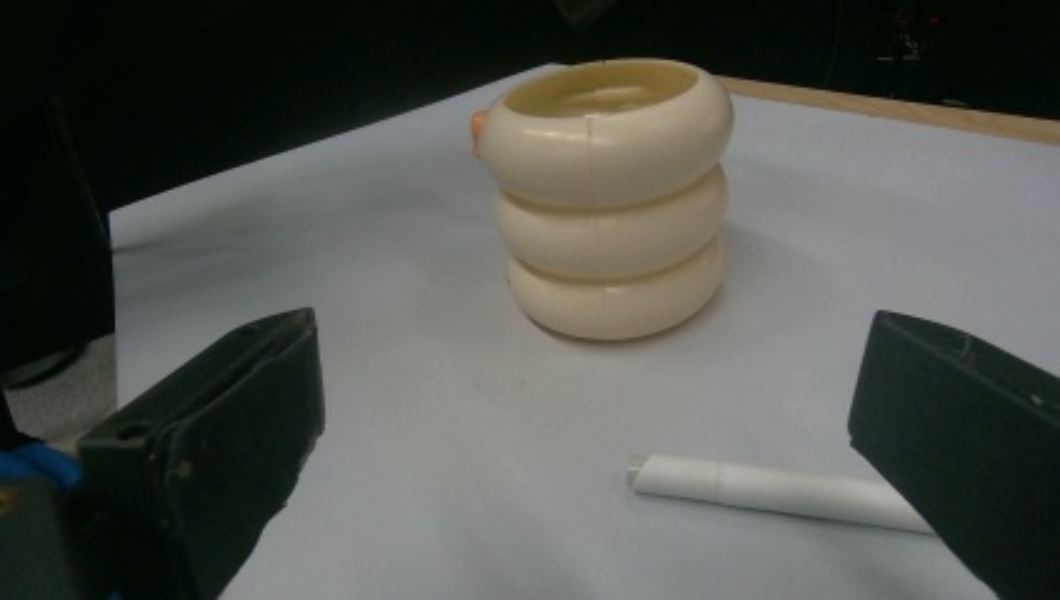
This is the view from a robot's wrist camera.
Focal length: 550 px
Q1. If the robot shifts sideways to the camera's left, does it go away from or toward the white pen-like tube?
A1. away from

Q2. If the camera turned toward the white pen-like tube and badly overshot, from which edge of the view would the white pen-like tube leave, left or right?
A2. left

